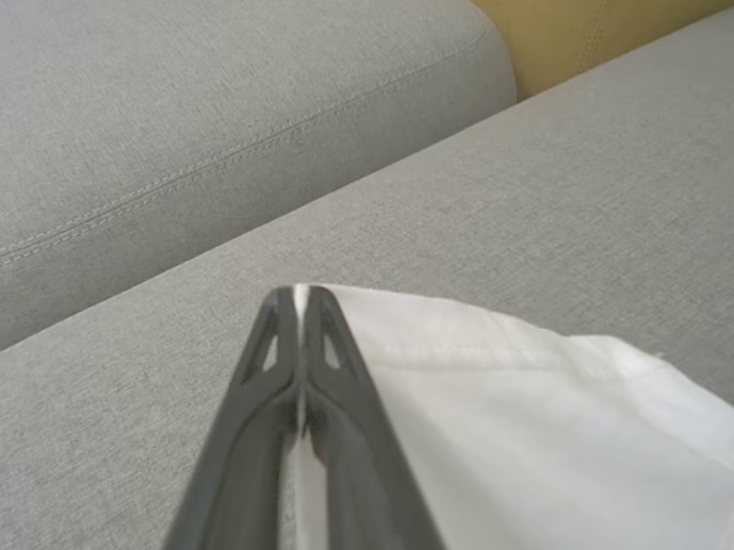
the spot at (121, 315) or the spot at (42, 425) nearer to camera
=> the spot at (42, 425)
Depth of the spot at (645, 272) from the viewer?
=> roughly 23.8 centimeters
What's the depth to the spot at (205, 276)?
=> roughly 26.2 centimeters
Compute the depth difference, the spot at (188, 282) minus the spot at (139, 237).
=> roughly -8.1 centimeters
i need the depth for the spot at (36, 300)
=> roughly 31.8 centimeters
